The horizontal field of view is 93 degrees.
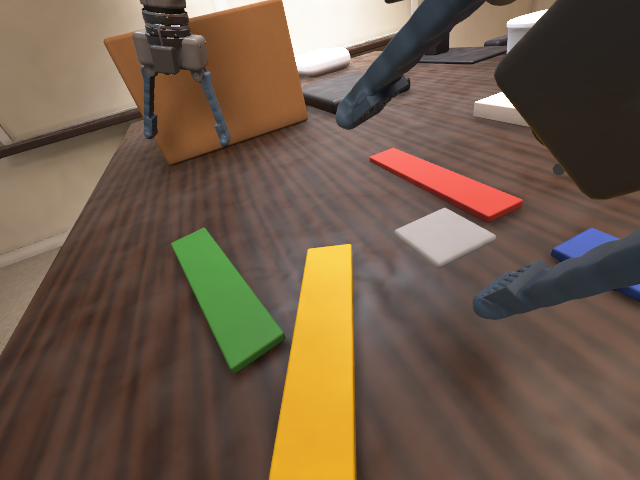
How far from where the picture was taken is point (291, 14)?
7.189 ft

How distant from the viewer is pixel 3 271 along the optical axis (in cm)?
216.3

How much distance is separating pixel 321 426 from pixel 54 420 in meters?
0.200

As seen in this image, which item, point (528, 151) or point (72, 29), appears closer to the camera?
point (528, 151)

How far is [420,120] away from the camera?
22.42 inches

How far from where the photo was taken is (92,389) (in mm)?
233

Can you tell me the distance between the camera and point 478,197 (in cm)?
31.6

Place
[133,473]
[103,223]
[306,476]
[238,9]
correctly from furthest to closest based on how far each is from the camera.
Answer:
[238,9] → [103,223] → [133,473] → [306,476]

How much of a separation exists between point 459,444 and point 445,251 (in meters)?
0.108

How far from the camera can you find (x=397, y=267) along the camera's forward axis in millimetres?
271

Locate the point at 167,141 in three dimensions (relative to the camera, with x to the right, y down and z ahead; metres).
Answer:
(-0.320, -0.207, 0.634)

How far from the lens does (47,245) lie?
2267mm

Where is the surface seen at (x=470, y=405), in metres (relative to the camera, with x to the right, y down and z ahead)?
(0.085, 0.094, 0.171)

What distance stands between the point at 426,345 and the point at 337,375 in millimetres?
64

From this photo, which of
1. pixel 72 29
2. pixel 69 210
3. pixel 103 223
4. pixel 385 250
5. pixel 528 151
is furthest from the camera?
pixel 69 210

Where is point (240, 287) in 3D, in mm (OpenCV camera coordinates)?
(-74, 44, 279)

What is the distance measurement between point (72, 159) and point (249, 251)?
8.077ft

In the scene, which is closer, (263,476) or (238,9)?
(263,476)

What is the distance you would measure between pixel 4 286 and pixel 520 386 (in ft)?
9.357

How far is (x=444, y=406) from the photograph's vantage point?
0.173 metres

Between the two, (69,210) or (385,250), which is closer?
(385,250)

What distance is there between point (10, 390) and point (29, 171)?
2.527m

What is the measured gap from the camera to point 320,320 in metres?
0.230
